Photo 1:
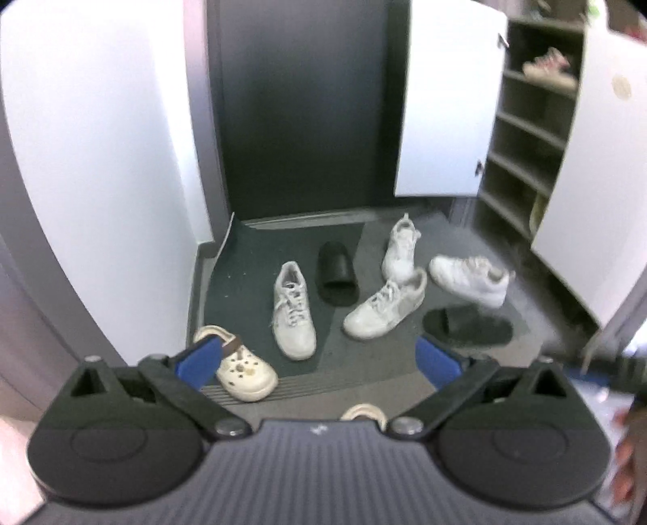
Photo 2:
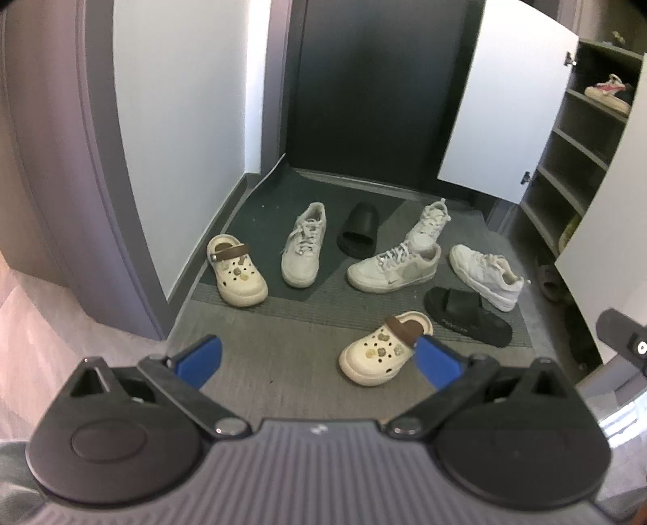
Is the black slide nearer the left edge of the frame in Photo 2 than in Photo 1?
no
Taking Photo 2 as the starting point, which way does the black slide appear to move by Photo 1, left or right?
left
